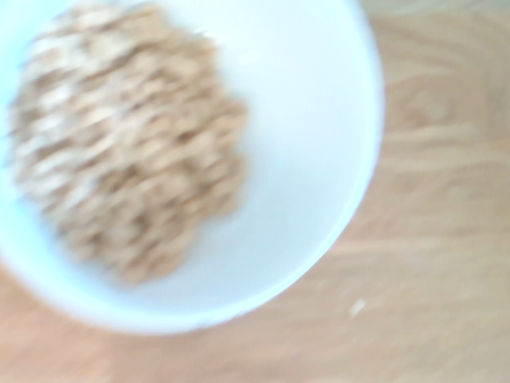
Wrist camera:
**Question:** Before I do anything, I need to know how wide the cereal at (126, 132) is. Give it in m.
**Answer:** Approximately 0.096 meters

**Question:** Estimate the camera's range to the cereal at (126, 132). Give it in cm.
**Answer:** Approximately 31.8 centimeters

